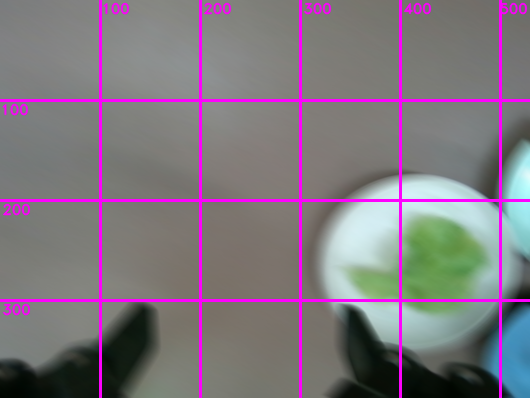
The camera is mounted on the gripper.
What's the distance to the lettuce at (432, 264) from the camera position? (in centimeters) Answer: Approximately 40.0 centimeters.
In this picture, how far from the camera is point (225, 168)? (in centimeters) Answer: Approximately 43.6 centimeters.
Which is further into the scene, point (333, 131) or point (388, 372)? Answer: Point (333, 131).
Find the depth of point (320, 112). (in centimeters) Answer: Approximately 40.1 centimeters.
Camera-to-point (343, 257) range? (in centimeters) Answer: Approximately 42.2 centimeters.
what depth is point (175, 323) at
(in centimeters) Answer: Approximately 49.8 centimeters.
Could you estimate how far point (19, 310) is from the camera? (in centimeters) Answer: Approximately 54.5 centimeters.
